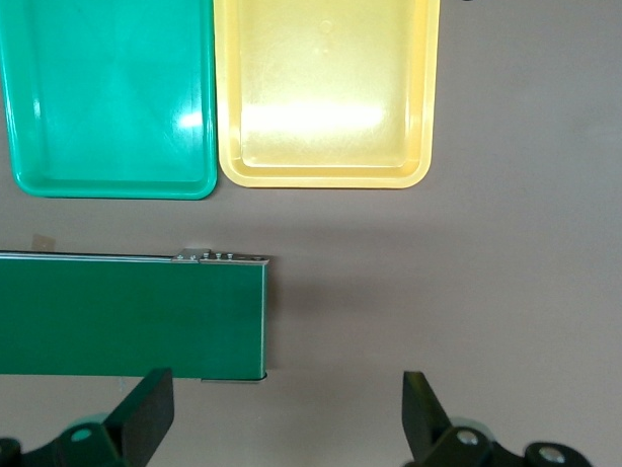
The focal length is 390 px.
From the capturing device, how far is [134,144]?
51.1 centimetres

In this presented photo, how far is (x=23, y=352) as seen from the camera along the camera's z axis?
48.2 centimetres

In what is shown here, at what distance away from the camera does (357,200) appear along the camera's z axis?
0.526m

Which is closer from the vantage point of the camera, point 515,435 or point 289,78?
point 289,78

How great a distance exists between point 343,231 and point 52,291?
1.205 ft

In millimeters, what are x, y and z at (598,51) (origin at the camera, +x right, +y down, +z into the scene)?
(370, -235, 496)

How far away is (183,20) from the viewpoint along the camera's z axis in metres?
0.485

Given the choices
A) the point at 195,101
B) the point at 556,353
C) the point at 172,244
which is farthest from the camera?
the point at 556,353

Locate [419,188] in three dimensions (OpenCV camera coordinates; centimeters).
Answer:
(14.6, -6.0, 52.4)

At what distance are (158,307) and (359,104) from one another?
0.356 metres

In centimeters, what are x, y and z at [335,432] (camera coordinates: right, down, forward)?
(3.8, 30.1, 58.8)

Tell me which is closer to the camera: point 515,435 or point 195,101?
point 195,101

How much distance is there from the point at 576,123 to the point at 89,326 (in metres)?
0.676

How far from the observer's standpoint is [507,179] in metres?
0.524

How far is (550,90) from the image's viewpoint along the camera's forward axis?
1.654 feet

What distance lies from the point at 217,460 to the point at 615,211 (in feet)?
2.245

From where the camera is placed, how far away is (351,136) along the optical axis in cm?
51.1

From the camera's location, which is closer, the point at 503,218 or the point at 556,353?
the point at 503,218

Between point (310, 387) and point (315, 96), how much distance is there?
0.408m

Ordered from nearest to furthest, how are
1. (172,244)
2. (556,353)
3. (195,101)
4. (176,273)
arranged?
(176,273) < (195,101) < (172,244) < (556,353)

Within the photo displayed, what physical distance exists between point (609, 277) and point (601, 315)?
5.9cm

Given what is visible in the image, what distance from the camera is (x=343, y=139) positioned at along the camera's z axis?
0.512 meters

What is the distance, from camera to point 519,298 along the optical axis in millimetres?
553
